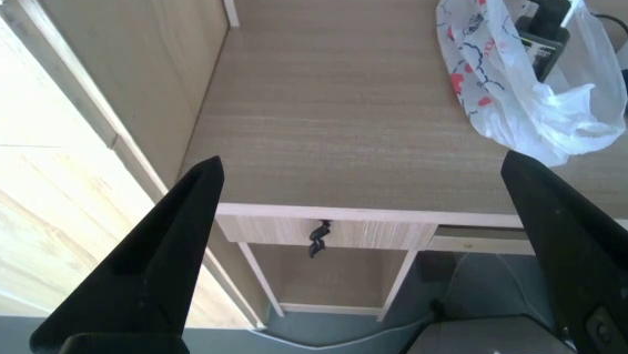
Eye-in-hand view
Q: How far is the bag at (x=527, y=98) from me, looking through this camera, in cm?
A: It's roughly 36.4 cm from the lens.
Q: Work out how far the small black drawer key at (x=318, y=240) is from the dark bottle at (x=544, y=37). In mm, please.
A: Straight line: 357 mm.
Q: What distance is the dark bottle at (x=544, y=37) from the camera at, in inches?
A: The depth is 16.3 in.
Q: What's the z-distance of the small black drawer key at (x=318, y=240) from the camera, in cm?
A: It's 45.6 cm away.
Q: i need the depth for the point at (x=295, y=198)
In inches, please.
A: About 16.3 in.
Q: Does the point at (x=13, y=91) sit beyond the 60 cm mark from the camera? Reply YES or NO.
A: NO
